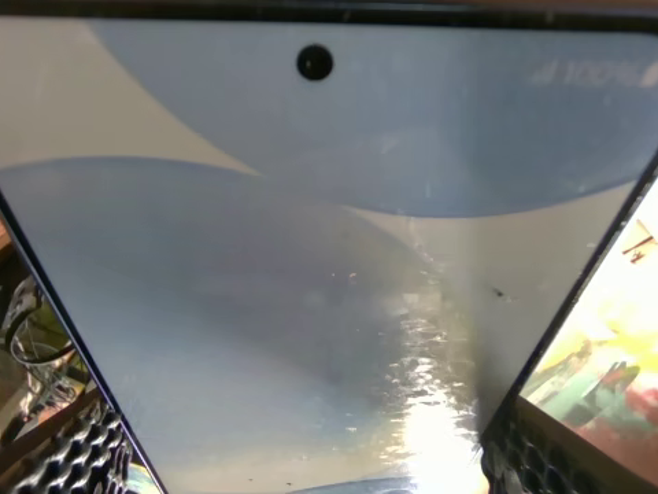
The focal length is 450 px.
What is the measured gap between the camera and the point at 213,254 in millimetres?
63

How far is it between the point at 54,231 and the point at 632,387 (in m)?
1.453

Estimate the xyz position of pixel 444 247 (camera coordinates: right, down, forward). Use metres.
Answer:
(0.016, 0.000, 0.063)

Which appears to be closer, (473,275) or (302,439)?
(473,275)

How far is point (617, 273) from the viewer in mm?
985

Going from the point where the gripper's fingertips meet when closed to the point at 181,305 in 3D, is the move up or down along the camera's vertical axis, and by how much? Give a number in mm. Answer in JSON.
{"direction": "up", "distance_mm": 25}

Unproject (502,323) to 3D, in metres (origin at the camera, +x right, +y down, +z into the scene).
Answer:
(0.028, 0.012, 0.072)

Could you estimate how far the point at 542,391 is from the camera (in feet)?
4.202

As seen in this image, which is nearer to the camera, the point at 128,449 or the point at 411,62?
the point at 411,62

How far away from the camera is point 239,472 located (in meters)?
0.100

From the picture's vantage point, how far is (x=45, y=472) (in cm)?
6.2

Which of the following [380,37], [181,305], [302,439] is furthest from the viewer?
[302,439]

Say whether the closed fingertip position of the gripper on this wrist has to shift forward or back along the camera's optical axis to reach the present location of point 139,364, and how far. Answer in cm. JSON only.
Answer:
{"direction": "back", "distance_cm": 1.8}

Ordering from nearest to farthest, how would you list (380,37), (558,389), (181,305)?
(380,37) < (181,305) < (558,389)

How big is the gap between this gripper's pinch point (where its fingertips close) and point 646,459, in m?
1.697

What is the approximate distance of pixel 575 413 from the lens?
1308 mm

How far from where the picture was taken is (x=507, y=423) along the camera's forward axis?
0.277 ft

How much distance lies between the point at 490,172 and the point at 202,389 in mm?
62

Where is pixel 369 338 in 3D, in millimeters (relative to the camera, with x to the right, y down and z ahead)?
(7, 15, 74)

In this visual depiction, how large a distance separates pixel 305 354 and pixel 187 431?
0.111 feet

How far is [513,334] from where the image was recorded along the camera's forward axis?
0.073m

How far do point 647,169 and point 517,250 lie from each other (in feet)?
0.059

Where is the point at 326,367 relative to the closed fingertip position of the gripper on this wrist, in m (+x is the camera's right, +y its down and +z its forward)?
(0.004, -0.013, -0.017)

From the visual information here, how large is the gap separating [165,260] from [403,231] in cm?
3.4

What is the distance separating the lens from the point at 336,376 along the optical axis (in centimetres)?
8.0

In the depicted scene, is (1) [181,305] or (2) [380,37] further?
(1) [181,305]
